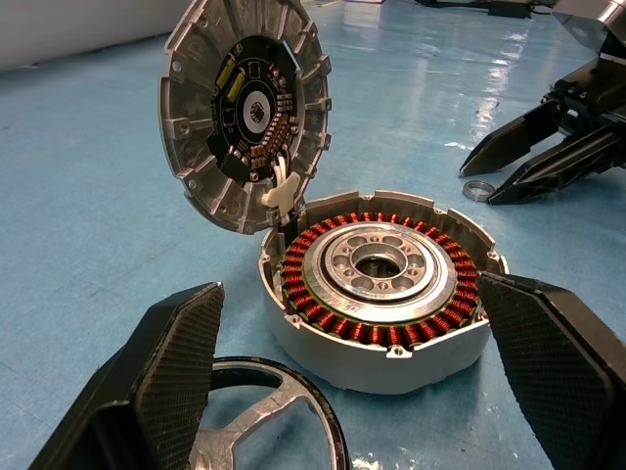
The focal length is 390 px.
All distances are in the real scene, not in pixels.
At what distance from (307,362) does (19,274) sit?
150 millimetres

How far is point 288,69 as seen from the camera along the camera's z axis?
6.08 inches

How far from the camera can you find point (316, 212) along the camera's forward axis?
18.0 centimetres

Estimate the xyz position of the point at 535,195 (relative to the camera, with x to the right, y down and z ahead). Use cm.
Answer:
(13.5, -2.7, 23.5)

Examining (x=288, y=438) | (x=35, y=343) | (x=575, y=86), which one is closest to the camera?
(x=288, y=438)

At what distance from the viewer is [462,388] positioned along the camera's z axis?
0.144 metres

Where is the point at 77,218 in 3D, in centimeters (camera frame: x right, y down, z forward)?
(-13.4, -1.2, 21.9)

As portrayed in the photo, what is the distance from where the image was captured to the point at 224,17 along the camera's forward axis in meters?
0.118

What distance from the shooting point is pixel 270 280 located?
0.153 meters

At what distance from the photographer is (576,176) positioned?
0.225 m

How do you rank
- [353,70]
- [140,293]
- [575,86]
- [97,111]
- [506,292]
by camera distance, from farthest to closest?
[353,70], [97,111], [575,86], [140,293], [506,292]

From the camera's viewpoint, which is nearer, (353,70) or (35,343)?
(35,343)

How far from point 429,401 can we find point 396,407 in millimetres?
13

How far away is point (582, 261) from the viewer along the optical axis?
0.649 feet

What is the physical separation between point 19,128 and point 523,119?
1.266ft

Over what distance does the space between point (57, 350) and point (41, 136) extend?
229 millimetres

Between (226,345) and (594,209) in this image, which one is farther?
(594,209)

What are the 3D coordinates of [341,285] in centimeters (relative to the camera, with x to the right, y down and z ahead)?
(1.0, 1.7, 14.3)

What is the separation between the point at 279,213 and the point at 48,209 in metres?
0.156

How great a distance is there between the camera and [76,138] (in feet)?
0.993

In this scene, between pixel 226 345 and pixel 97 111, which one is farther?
pixel 97 111

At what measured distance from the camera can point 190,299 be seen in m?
0.086

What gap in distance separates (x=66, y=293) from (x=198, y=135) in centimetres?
10.9
